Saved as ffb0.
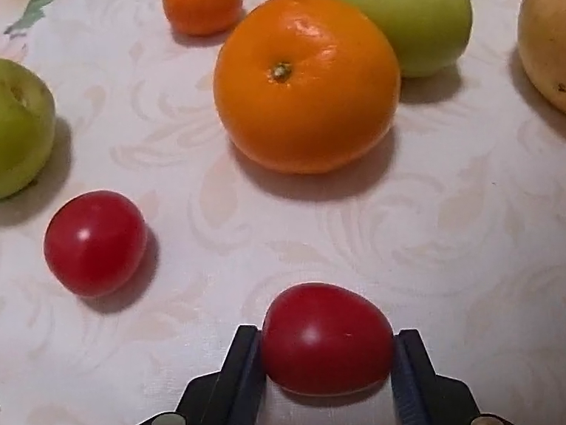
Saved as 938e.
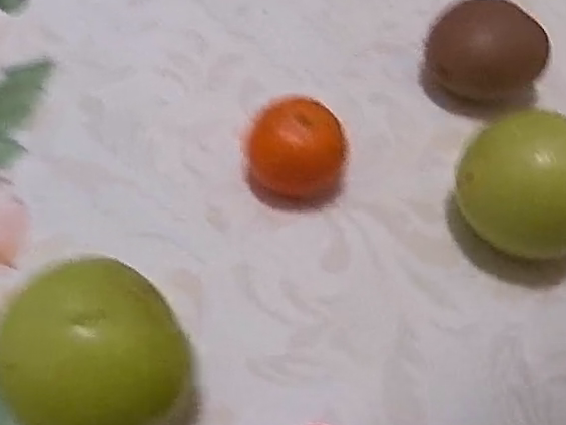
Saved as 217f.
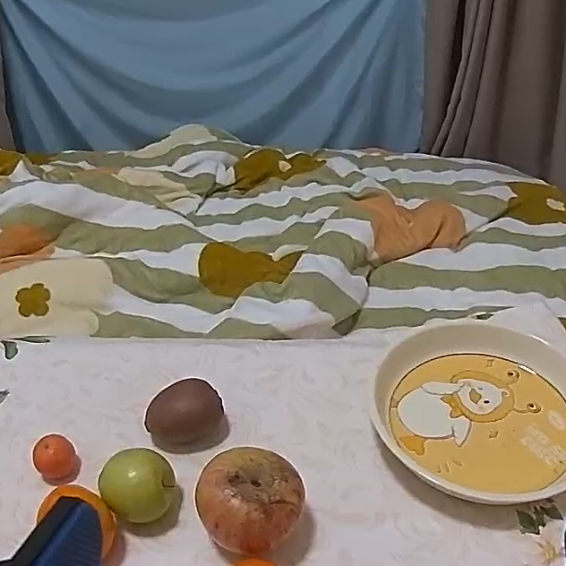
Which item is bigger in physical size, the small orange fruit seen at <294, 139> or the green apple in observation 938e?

green apple

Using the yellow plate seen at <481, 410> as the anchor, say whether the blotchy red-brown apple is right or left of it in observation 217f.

left

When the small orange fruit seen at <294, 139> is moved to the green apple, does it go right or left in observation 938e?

left

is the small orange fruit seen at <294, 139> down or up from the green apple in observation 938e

up

